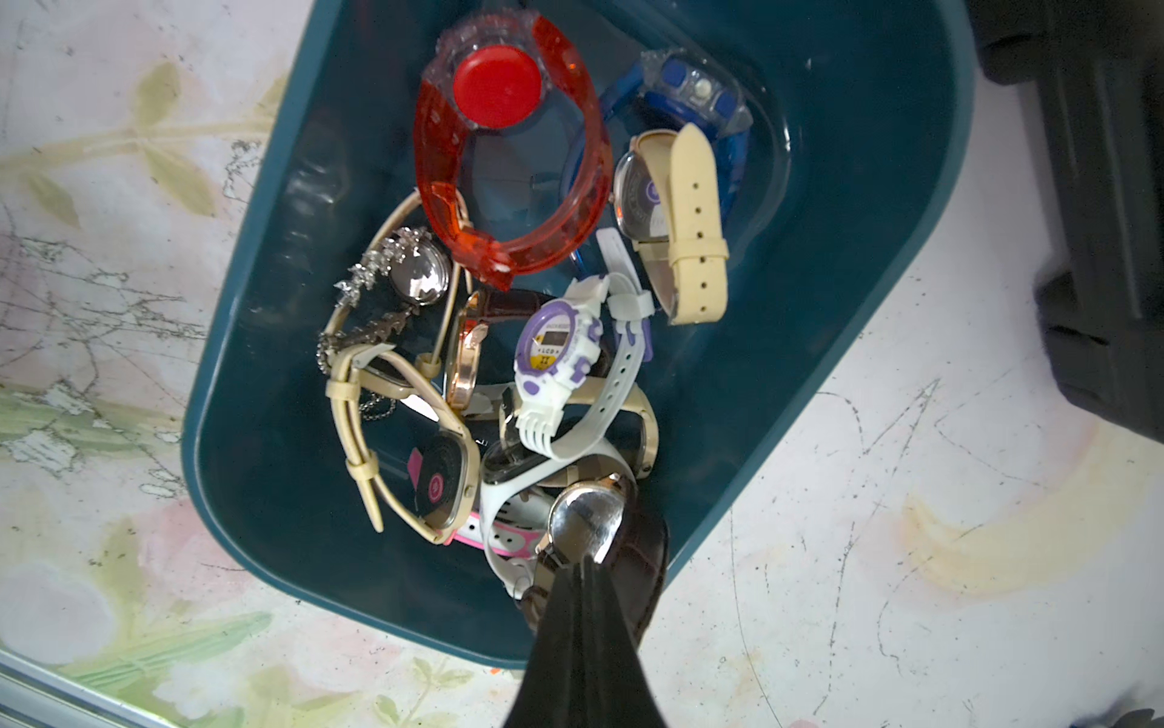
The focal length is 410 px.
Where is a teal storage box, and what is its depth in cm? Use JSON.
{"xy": [855, 77], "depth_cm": 12.7}
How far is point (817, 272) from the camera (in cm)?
14.3
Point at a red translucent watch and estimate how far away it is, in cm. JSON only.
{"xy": [507, 56], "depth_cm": 12.6}
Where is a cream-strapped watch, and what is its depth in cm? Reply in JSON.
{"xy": [685, 264], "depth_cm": 12.0}
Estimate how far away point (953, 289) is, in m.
0.194
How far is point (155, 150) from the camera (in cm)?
15.6
